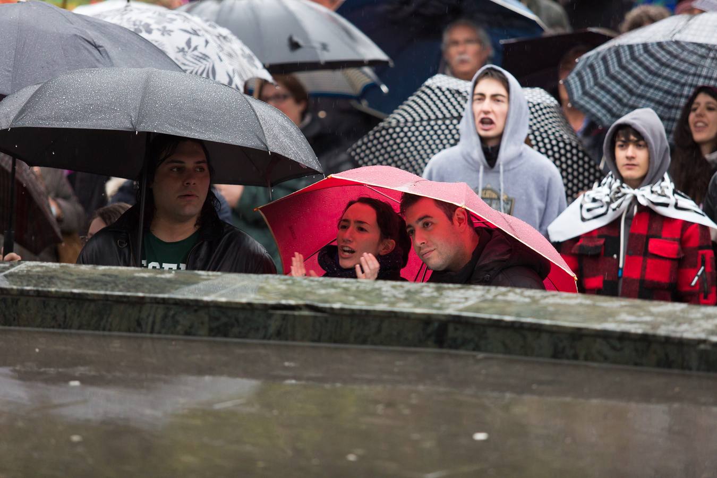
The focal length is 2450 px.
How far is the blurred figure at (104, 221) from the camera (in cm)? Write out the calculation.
Opposite edges: (84, 238), (130, 205)
Real span ~ 31.9 cm
Apparent span = sqrt((130 - 84)**2 + (238 - 205)**2) = 57 px
Distance = focal length * real span / apparent span = 2450 * 31.9 / 57 = 1371.1 cm
